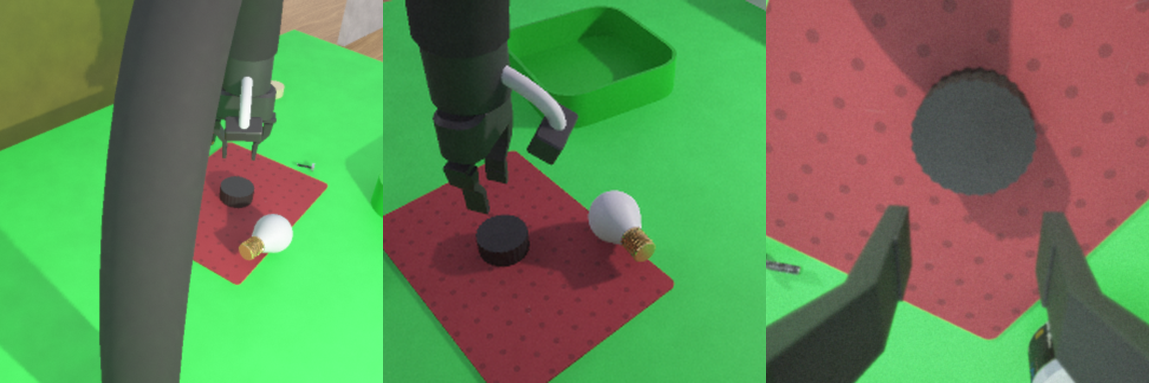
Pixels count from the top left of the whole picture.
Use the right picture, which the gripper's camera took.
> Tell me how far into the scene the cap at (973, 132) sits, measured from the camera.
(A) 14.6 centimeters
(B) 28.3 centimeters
A
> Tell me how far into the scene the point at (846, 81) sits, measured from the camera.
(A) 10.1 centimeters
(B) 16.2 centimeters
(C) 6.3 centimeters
B
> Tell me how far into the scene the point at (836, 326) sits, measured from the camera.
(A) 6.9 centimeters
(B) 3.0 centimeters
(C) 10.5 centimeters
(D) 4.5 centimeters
A
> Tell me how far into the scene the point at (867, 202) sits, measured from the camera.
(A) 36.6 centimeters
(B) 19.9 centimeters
B
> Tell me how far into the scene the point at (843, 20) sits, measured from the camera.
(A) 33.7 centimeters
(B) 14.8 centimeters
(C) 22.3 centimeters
B
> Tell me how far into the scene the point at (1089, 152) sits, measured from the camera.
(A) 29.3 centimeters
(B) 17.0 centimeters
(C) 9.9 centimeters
B
